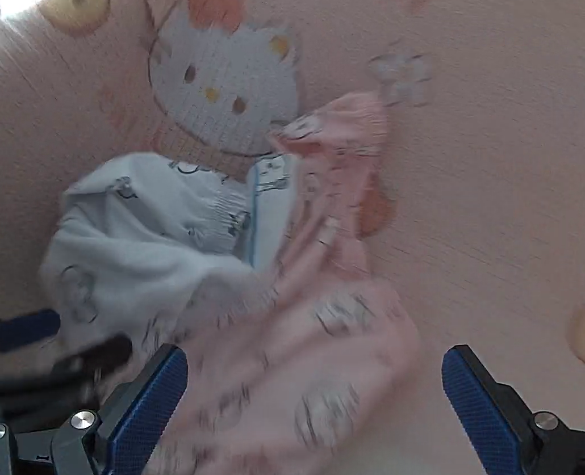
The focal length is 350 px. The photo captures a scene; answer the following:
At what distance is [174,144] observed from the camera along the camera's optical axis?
27.4 centimetres

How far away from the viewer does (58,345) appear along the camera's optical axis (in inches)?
6.75

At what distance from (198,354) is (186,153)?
0.167 metres

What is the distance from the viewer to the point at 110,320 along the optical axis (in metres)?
0.170

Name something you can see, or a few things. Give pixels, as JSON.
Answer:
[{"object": "blue garment", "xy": [132, 247]}, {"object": "pink garment", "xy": [303, 364]}]

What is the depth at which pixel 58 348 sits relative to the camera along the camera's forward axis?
6.73 inches

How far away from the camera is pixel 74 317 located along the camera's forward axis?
6.84 inches

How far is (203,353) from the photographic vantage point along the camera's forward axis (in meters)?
0.194

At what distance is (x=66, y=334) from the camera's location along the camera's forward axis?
6.83 inches

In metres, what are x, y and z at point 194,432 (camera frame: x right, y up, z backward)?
(-0.063, -0.120, -0.187)

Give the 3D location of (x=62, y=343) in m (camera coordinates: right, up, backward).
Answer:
(-0.142, -0.061, -0.172)

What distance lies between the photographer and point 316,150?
0.251 m
